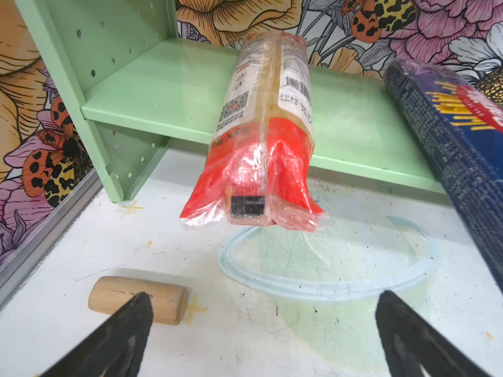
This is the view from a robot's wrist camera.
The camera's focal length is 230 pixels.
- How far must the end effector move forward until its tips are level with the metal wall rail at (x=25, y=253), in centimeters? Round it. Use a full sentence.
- In the pointing direction, the distance still to close between the jaws and the metal wall rail at (x=25, y=253) is 13 centimeters.
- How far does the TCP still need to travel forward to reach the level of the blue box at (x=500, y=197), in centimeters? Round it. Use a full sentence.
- The blue box at (x=500, y=197) lies ahead of the gripper tips, along the gripper axis, by 5 centimeters.
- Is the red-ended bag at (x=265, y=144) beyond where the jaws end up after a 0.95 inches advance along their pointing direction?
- Yes
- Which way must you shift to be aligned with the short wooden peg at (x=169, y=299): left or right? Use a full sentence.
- To center on the short wooden peg at (x=169, y=299), the arm must translate left.
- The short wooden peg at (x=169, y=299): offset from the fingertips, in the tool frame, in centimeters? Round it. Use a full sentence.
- Using the gripper's own axes, the move from the fingertips to the short wooden peg at (x=169, y=299) is 8 centimeters left, 8 centimeters down and 7 centimeters forward.
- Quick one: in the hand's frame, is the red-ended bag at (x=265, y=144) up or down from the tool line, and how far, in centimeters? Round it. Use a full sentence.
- The up/down move of the end effector in its own frame that lines it up with the red-ended bag at (x=265, y=144) is 5 centimeters up.
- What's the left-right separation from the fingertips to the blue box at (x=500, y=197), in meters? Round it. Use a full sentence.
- In the left-right direction, the blue box at (x=500, y=197) is displaced from the claw by 0.14 meters right.
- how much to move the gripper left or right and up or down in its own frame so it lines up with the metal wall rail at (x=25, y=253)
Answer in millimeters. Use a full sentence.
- In the gripper's frame, pointing the fingers straight at the metal wall rail at (x=25, y=253) calls for a shift of 255 millimeters left and 94 millimeters down.
